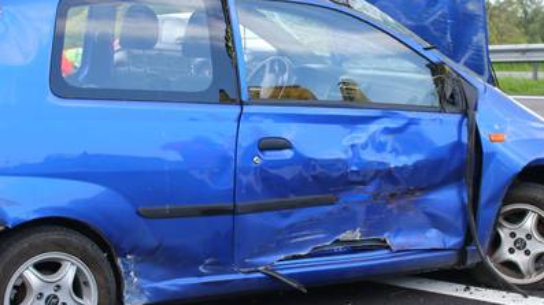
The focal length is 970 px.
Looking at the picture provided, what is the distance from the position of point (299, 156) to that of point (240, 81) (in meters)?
0.42

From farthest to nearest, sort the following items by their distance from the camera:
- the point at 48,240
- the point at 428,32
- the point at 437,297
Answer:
1. the point at 428,32
2. the point at 437,297
3. the point at 48,240

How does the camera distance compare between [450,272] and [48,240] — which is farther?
[450,272]

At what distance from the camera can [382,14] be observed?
4919 mm

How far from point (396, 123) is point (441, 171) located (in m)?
0.33

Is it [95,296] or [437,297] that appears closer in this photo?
[95,296]

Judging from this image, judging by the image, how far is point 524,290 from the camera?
482cm

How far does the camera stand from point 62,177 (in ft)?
12.5

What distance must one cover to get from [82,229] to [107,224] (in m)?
0.11

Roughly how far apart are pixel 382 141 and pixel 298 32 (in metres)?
0.64

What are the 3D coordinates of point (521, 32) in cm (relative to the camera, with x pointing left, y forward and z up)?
(-2028, 7887, 981)

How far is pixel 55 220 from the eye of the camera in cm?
388

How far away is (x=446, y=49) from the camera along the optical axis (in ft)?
19.3

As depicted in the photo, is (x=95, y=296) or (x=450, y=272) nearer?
(x=95, y=296)

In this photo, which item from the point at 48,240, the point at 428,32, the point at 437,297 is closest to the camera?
the point at 48,240

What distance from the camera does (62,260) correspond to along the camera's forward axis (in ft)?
12.7

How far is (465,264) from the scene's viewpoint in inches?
187

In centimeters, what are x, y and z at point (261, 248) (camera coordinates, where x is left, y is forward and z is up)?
(5, 424, -42)

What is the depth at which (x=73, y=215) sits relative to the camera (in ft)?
12.5

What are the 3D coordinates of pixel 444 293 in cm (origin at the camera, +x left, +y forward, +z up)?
(-86, 484, -70)

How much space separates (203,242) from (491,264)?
4.95 ft

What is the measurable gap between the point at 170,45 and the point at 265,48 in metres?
0.43

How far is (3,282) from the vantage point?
3736 millimetres
